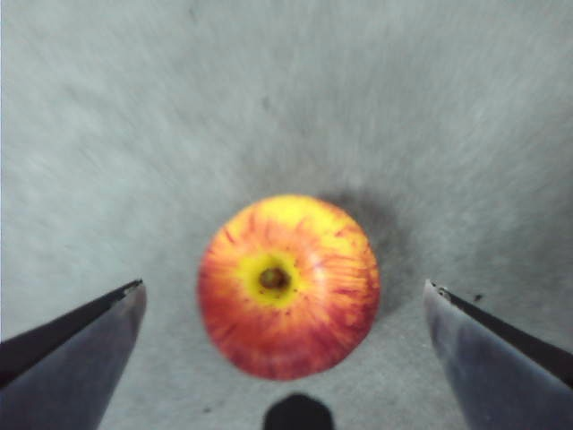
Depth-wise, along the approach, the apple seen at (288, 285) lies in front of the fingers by six millimetres.
